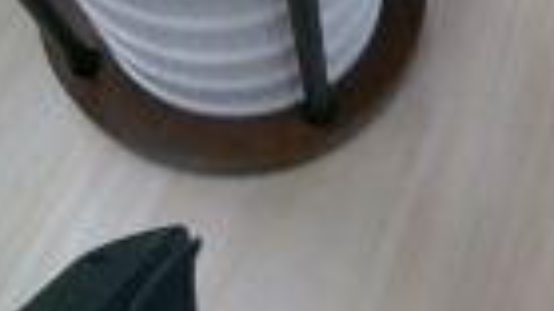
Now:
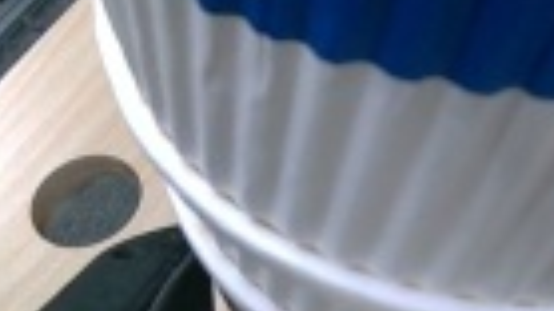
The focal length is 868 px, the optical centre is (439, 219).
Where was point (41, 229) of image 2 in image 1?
out of view
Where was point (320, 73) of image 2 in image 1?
out of view
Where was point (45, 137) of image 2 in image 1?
out of view
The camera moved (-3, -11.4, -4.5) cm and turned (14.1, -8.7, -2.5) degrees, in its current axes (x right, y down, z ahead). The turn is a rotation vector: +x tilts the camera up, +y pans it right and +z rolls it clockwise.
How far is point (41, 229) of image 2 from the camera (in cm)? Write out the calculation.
Match in image 1: out of view, so can't triangulate
Estimated depth ≈ 38.9 cm
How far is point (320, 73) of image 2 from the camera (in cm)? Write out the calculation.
Match in image 1: out of view, so can't triangulate
Estimated depth ≈ 4.9 cm
